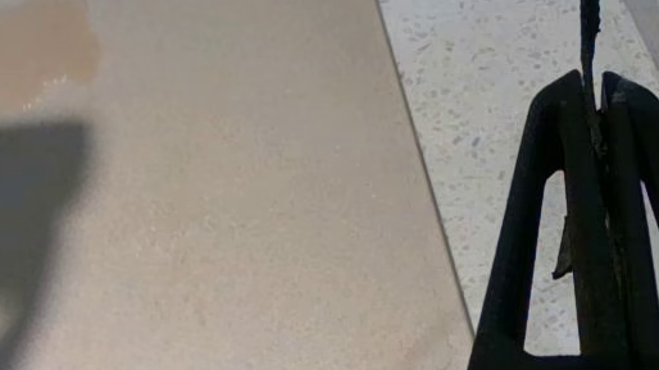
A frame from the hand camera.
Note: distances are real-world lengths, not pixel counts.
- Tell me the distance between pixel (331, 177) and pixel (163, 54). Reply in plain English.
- I get 10.8 cm.
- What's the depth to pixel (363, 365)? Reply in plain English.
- Looks like 32.5 cm.
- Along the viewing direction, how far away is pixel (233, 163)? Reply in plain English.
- 37.7 cm or so.
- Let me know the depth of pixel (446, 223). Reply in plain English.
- That's 34.4 cm.
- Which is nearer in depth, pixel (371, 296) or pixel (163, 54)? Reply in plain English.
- Closer: pixel (371, 296)
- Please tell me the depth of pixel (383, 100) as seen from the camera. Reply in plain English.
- Around 37.4 cm.
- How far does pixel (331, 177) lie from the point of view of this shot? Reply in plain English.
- 36.3 cm.
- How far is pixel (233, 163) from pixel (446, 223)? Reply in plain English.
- Estimated: 9.7 cm.
